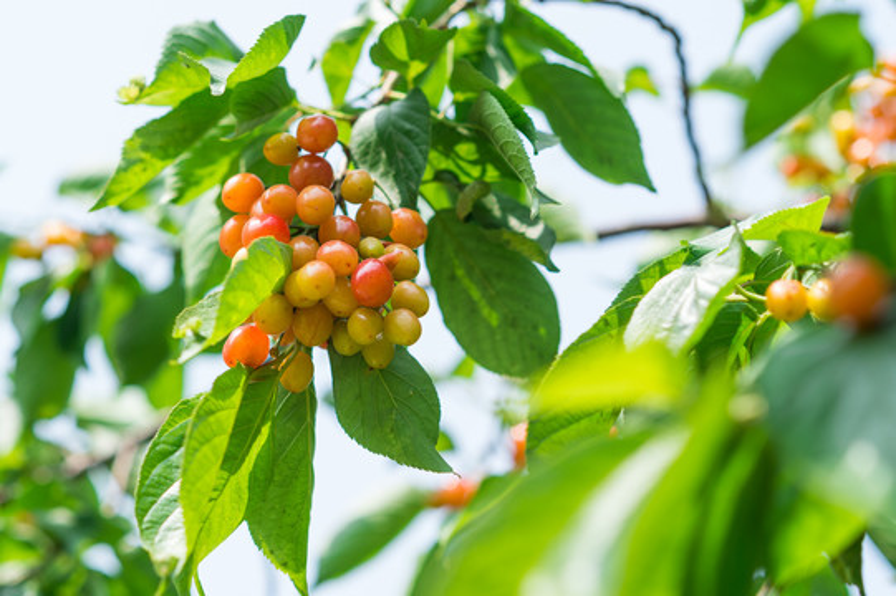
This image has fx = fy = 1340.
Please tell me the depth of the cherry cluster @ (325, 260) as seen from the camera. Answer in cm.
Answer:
51.3 centimetres
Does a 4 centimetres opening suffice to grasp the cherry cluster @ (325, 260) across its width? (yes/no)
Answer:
no
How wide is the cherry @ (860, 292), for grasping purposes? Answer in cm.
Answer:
1.9 centimetres
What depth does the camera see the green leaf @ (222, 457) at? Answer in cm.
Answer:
50.4 centimetres
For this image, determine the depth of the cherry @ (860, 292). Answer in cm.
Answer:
35.2 centimetres
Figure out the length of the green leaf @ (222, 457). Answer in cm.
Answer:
7.7 centimetres
